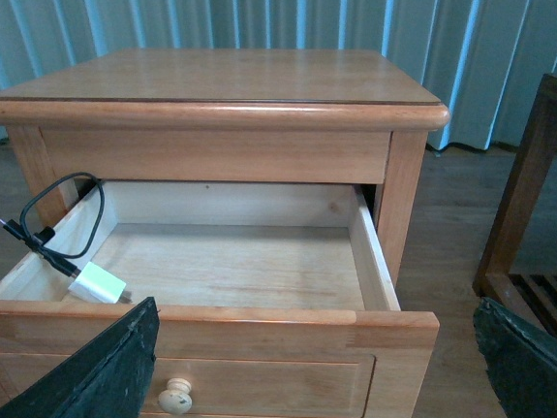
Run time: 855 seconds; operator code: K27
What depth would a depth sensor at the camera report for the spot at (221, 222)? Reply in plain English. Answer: The estimated depth of the spot at (221, 222) from the camera is 21.4 inches.
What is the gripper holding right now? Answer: Nothing
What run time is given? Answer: 855 seconds
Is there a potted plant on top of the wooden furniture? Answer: No, there isn't
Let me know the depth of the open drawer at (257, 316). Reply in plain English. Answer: In this image, the depth of the open drawer at (257, 316) is roughly 10.2 inches.
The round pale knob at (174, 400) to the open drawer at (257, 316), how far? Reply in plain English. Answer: The straight-line distance between the round pale knob at (174, 400) and the open drawer at (257, 316) is 3.5 inches.
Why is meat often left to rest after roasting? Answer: Resting helps the meat keep its juices when it is sliced.
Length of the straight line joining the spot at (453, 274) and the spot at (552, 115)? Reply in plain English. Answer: Between the spot at (453, 274) and the spot at (552, 115), the distance is 16.2 inches.
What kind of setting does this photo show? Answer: It shows an indoor space with a piece of wooden furniture in front of a blue-green, curtain-like backdrop.
